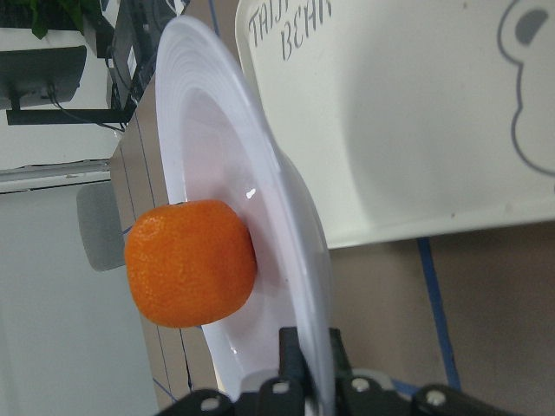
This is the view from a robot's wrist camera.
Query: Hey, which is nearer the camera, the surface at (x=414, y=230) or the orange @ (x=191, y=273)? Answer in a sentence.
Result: When the surface at (x=414, y=230) and the orange @ (x=191, y=273) are compared by distance to the camera, the closer is the orange @ (x=191, y=273).
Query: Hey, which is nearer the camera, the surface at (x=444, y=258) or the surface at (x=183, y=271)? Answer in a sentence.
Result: When the surface at (x=444, y=258) and the surface at (x=183, y=271) are compared by distance to the camera, the closer is the surface at (x=183, y=271).
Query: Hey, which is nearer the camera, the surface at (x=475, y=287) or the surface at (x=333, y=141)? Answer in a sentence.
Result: When the surface at (x=475, y=287) and the surface at (x=333, y=141) are compared by distance to the camera, the closer is the surface at (x=475, y=287).
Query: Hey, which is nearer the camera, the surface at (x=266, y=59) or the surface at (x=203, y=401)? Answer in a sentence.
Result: When the surface at (x=266, y=59) and the surface at (x=203, y=401) are compared by distance to the camera, the closer is the surface at (x=203, y=401).
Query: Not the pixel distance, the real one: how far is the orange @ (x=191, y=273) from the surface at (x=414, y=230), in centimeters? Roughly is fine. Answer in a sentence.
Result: As the crow flies, the orange @ (x=191, y=273) to the surface at (x=414, y=230) is 16 cm.
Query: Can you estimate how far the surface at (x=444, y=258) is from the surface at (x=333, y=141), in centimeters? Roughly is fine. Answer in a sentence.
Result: The direct distance between the surface at (x=333, y=141) and the surface at (x=444, y=258) works out to 13 cm.
